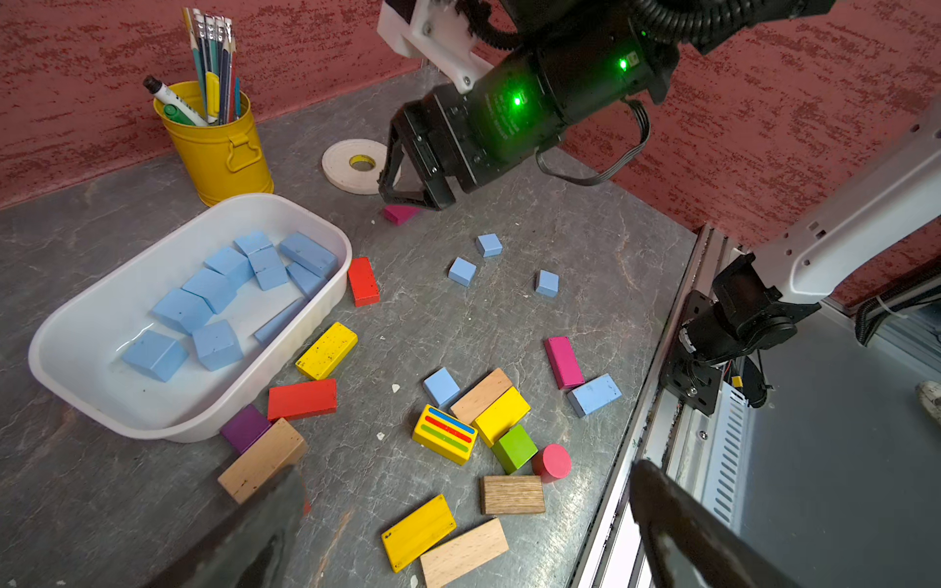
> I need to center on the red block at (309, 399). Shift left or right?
left
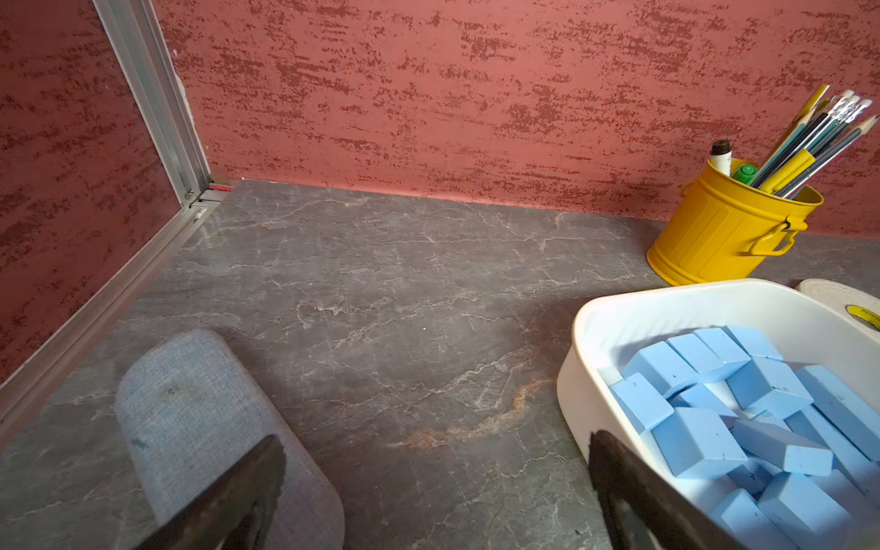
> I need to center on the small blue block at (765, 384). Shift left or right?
right
